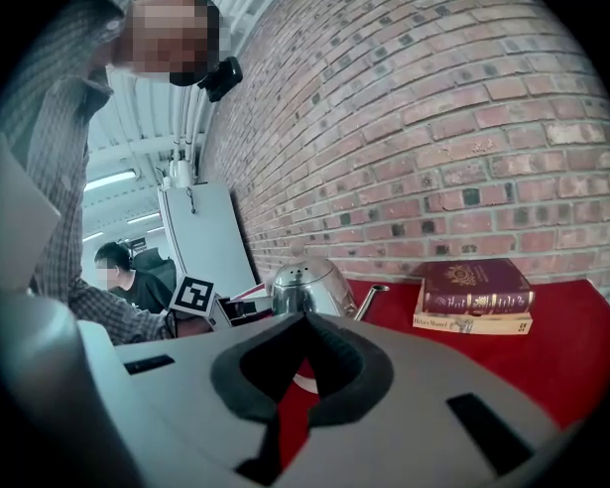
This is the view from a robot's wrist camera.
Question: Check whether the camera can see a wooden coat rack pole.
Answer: no

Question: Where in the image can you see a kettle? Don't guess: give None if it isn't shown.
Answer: (305, 286)

